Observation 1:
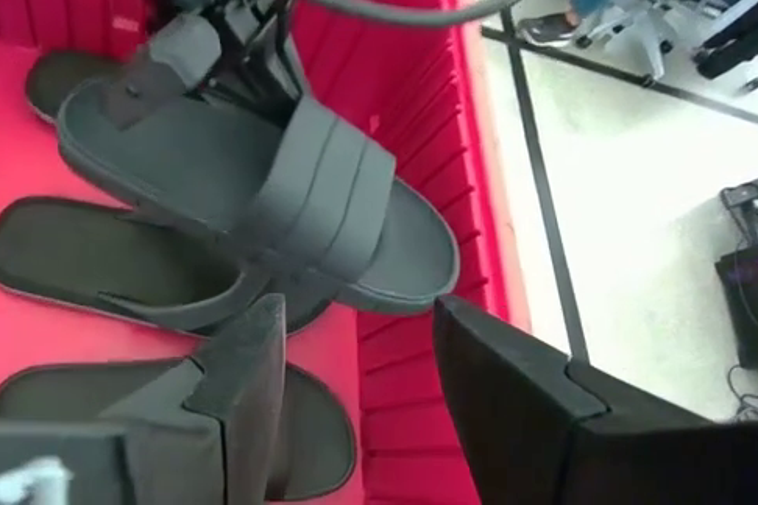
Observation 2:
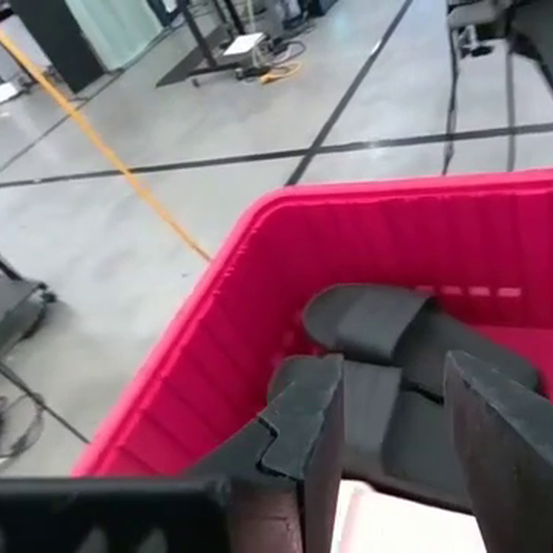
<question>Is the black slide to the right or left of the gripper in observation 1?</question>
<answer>left</answer>
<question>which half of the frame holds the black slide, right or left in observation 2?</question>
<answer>right</answer>
